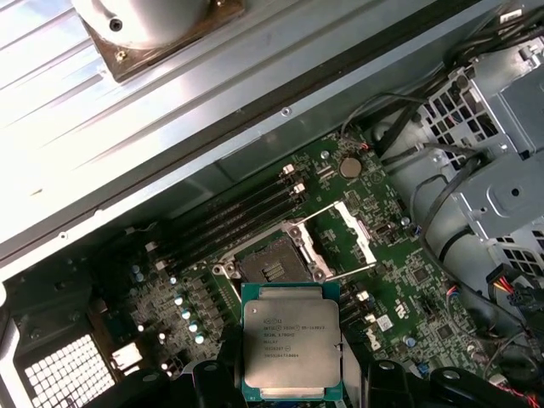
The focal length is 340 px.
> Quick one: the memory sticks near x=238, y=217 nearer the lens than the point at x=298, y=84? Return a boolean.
false
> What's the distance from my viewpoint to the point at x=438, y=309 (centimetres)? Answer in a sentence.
The distance between the lens and the point at x=438, y=309 is 31.9 centimetres.
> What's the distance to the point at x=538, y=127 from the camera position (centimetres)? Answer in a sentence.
The distance from the camera to the point at x=538, y=127 is 24.6 centimetres.
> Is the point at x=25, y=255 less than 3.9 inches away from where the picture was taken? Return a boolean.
false
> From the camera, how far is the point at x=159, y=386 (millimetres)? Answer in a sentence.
The point at x=159, y=386 lies at roughly 94 millimetres from the camera.
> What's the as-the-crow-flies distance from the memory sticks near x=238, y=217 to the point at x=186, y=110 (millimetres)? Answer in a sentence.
distance from the memory sticks near x=238, y=217 to the point at x=186, y=110 is roughly 123 millimetres
